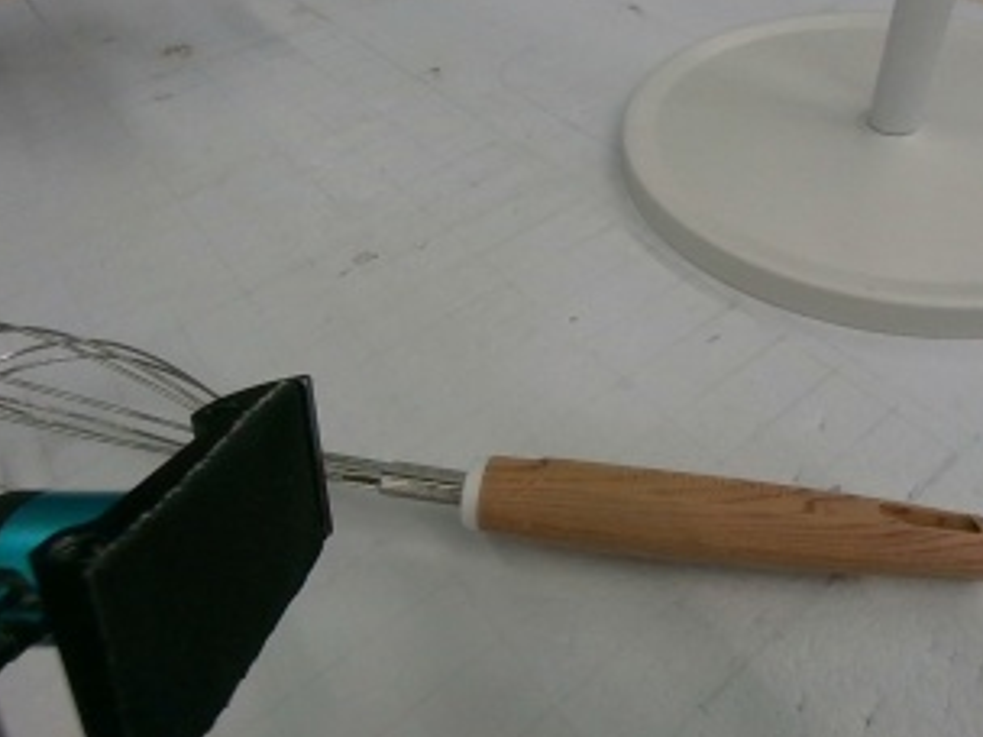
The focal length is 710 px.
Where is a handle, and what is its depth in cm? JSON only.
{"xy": [738, 522], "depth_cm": 15.1}
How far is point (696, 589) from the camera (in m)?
0.162
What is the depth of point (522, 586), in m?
0.165
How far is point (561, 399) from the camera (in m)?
0.202
